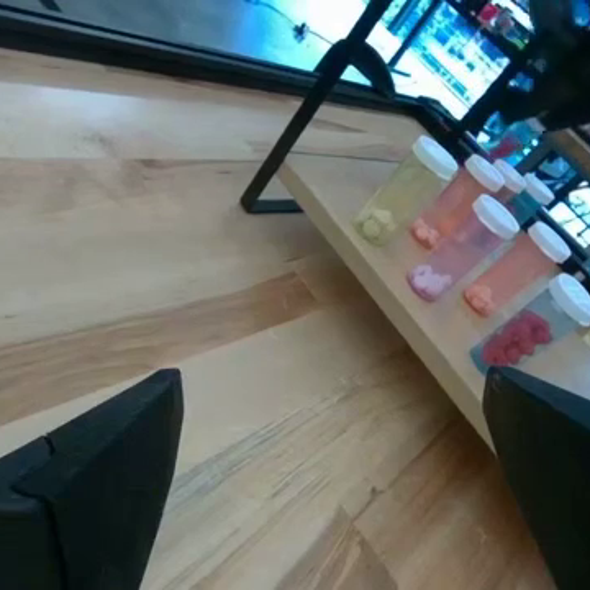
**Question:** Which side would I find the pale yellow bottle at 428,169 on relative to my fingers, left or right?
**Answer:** That's right.

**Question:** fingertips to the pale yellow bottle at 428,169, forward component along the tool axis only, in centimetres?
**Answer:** 18.7 centimetres more.

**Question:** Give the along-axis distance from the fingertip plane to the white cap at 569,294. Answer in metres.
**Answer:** 0.142 metres along the approach axis.

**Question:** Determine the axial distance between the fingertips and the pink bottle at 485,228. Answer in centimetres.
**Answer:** 17.0 centimetres in the pointing direction.

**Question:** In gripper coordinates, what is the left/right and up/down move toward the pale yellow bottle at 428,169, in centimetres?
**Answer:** Move the gripper 6.4 centimetres right and 2.5 centimetres up.

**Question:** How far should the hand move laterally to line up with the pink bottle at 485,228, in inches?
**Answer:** From here, 3.6 inches right.

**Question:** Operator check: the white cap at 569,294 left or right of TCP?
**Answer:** Right, judging by the image.

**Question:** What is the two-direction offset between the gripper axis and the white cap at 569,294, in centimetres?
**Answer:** In the gripper's frame, pointing the fingers straight at the white cap at 569,294 calls for a shift of 12.5 centimetres right and 2.8 centimetres down.

